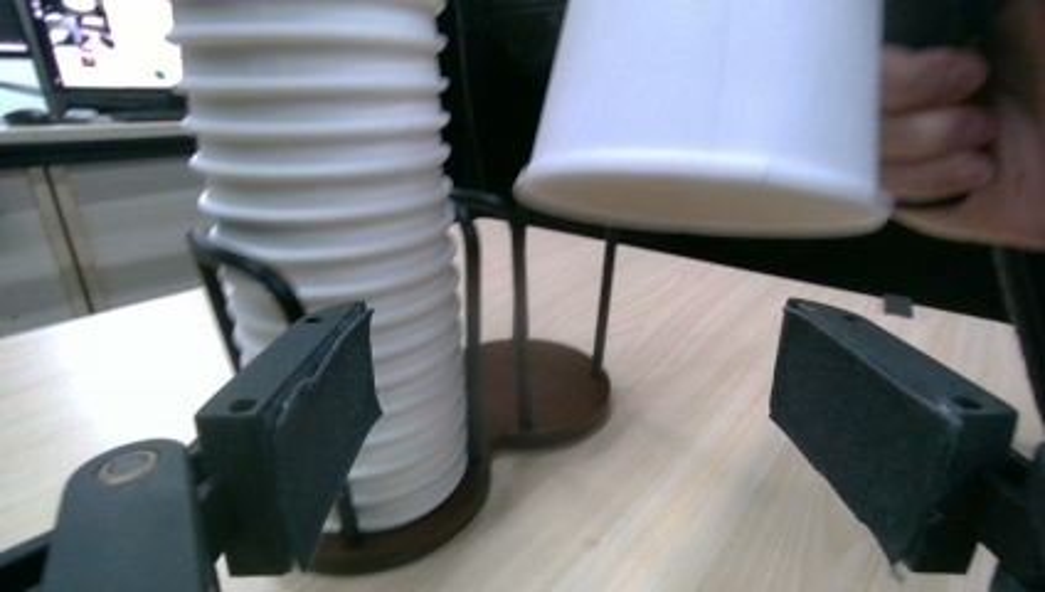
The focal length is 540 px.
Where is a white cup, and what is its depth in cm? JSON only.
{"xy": [708, 131], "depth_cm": 9.9}
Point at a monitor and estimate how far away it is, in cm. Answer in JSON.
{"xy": [107, 57], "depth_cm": 140.6}
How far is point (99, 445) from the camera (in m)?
0.279
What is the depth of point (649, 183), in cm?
10.8
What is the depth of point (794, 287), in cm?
50.1
